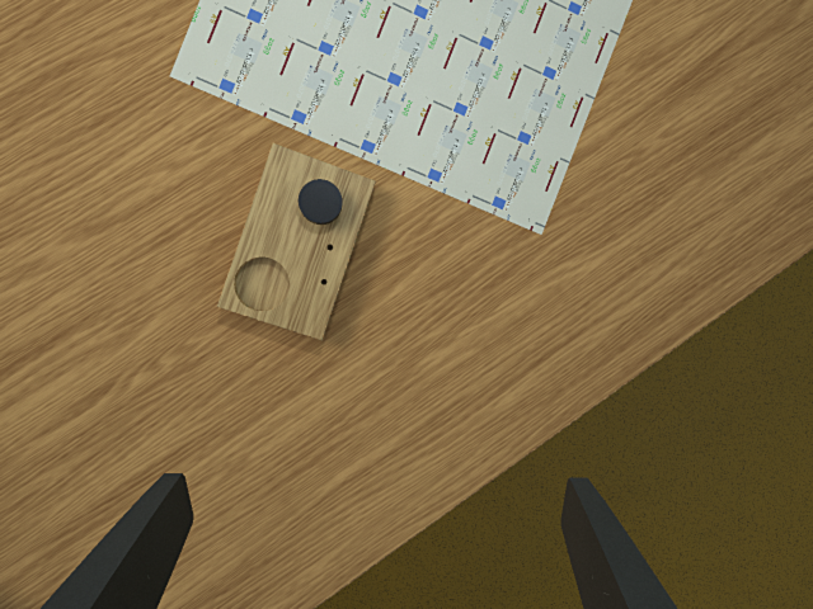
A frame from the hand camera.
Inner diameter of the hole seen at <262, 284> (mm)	38 millimetres
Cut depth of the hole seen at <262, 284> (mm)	8 millimetres
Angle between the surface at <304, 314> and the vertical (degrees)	90 degrees
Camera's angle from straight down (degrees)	8 degrees
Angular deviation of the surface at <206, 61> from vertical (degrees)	90 degrees
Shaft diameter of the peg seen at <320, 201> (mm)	30 millimetres
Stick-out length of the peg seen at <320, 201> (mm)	12 millimetres
